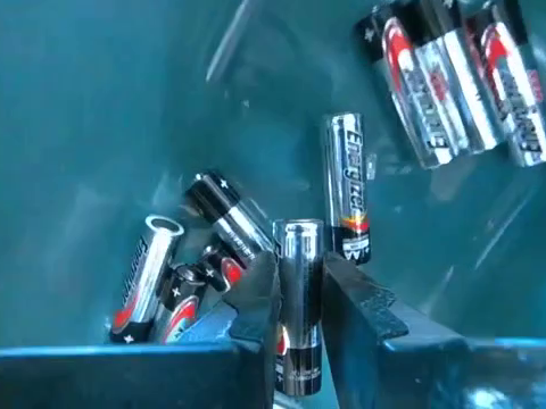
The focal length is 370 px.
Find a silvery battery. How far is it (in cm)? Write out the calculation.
Pixel: (345, 180)
Endpoints: (326, 190), (365, 187)
Apparent span = √((365 − 326)² + (190 − 187)²) = 39 px
Physical span ≈ 1.2 cm
Depth = focal length × physical span ÷ apparent span = 370 × 1.2 ÷ 39 = 11.4 cm
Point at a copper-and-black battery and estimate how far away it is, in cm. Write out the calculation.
Pixel: (183, 289)
Endpoints: (159, 299), (197, 311)
Apparent span = √((197 − 159)² + (311 − 299)²) = 40 px
Physical span ≈ 1.4 cm
Depth = focal length × physical span ÷ apparent span = 370 × 1.4 ÷ 40 = 12.9 cm
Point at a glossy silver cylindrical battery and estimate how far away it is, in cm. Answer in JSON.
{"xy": [383, 35], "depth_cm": 11.1}
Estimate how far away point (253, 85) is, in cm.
12.1
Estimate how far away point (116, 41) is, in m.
0.12
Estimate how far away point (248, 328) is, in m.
0.06
